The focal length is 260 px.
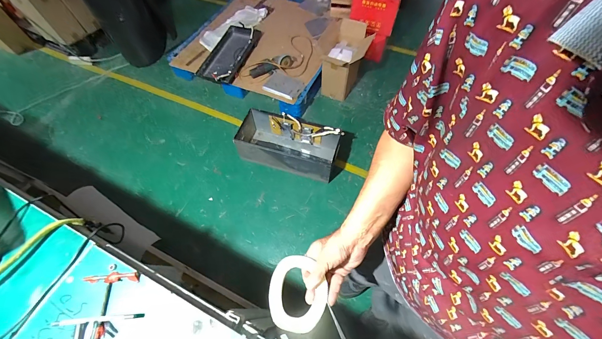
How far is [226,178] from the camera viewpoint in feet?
5.028

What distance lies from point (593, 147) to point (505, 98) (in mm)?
58

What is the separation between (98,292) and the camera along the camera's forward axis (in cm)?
55.5

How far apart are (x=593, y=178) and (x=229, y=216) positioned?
142.8 centimetres

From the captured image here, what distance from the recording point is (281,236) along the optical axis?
1.387 meters

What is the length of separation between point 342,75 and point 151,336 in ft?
5.590

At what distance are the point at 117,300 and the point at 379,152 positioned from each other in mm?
621

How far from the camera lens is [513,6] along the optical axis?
16.2 centimetres

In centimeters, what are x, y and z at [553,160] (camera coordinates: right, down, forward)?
(16.1, -0.6, 16.4)

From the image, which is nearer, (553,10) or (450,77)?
(553,10)

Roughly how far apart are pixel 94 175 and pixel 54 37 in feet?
3.574

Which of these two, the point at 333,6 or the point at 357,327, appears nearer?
the point at 357,327

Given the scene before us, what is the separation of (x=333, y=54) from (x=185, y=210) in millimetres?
1333

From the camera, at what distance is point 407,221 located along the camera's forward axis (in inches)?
16.77

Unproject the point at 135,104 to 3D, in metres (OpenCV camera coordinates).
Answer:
(-1.146, -0.451, 1.787)

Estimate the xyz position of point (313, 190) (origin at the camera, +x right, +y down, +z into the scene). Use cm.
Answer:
(7.1, 12.5, 152.8)

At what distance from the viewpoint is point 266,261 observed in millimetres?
1313

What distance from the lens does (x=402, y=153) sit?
1.376ft

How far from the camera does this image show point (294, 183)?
1534 mm

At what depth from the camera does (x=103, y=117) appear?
173.0 cm

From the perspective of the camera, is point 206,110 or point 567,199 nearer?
point 567,199

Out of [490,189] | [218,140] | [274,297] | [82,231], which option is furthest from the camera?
[218,140]

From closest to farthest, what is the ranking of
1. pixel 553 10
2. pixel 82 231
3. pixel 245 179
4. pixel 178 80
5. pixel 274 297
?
pixel 553 10 → pixel 274 297 → pixel 82 231 → pixel 245 179 → pixel 178 80
